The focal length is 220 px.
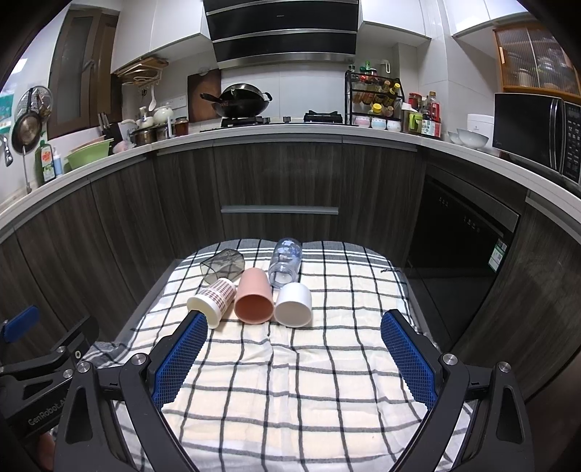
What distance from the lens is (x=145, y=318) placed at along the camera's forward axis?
39.8 centimetres

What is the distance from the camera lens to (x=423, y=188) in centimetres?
91.4

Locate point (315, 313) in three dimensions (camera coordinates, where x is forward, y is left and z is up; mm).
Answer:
(437, -43, -130)

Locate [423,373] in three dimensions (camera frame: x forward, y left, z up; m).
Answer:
(0.064, -0.049, -0.047)

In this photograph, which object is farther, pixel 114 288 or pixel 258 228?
pixel 258 228

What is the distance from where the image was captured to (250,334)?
0.386 meters

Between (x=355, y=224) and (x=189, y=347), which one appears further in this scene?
(x=355, y=224)

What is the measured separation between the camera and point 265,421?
24.4 centimetres

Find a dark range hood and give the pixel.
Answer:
(283, 32)

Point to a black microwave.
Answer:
(537, 134)

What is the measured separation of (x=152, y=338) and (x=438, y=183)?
1.073 m

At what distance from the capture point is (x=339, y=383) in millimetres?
298

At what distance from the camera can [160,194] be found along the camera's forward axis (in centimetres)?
108.6

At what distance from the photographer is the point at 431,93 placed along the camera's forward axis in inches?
29.35

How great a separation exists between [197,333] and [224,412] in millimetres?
255

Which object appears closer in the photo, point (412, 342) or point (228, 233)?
point (412, 342)

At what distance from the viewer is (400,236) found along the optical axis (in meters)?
1.093

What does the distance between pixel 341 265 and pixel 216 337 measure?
13.86 inches

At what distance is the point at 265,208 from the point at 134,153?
2.412 feet
